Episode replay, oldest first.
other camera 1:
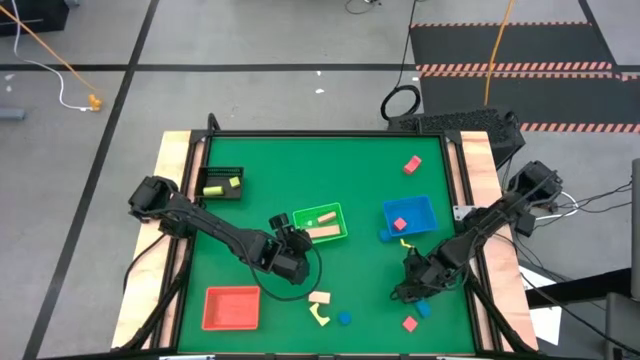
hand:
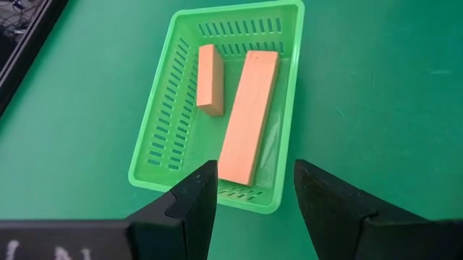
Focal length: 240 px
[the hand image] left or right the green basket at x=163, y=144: Left.
